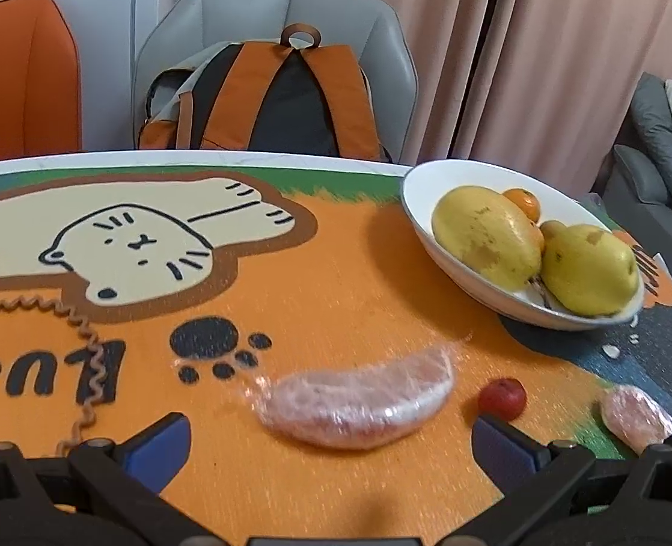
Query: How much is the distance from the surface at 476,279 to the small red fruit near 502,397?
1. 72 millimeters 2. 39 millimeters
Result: 1
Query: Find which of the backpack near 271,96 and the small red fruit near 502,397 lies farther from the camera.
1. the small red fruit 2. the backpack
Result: 2
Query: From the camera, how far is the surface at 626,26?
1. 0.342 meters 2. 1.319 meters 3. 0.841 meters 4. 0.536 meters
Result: 2
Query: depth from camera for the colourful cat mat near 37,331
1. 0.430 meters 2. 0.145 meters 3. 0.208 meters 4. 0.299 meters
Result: 3
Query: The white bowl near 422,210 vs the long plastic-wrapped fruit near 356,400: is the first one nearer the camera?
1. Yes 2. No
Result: 2
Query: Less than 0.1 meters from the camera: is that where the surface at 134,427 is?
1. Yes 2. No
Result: 2
